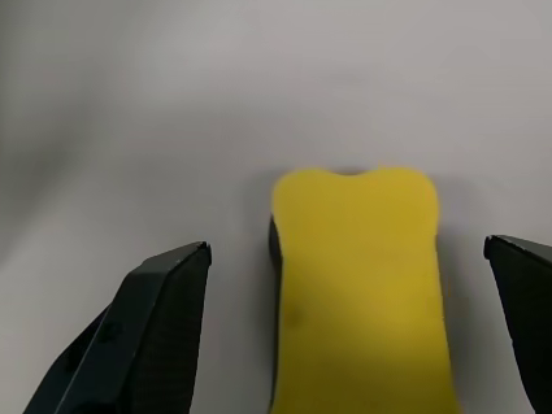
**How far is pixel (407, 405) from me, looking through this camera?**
94 millimetres from the camera.

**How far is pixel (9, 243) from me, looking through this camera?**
132 millimetres, roughly.

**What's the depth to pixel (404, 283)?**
107 millimetres, roughly.

